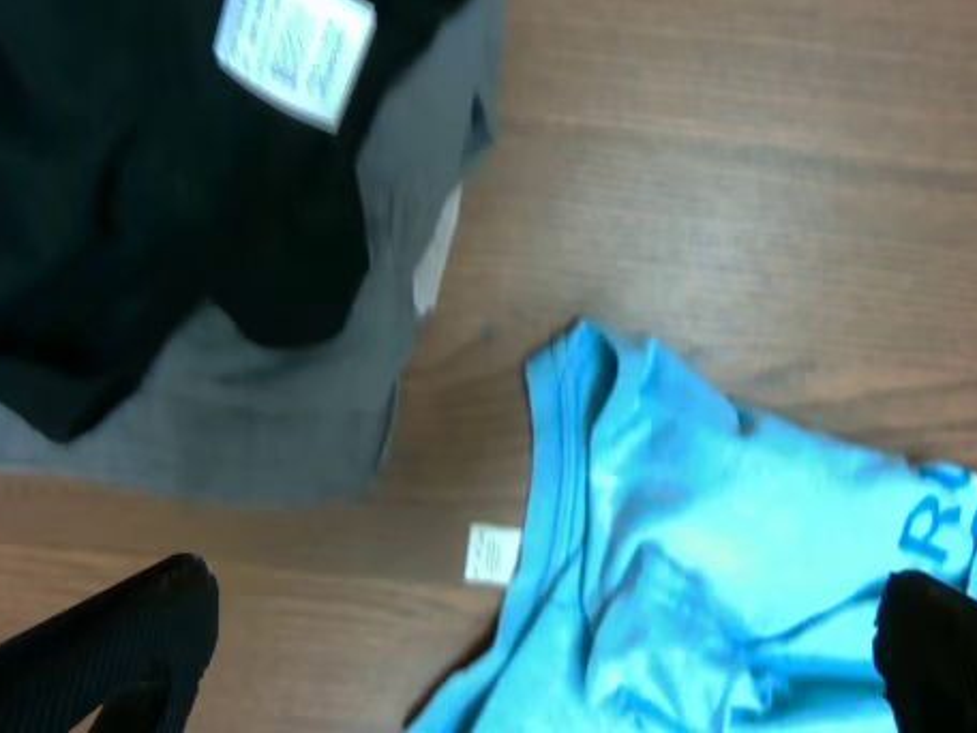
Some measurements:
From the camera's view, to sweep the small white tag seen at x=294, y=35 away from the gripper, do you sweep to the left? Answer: yes
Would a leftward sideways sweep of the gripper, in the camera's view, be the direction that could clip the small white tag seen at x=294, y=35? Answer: yes
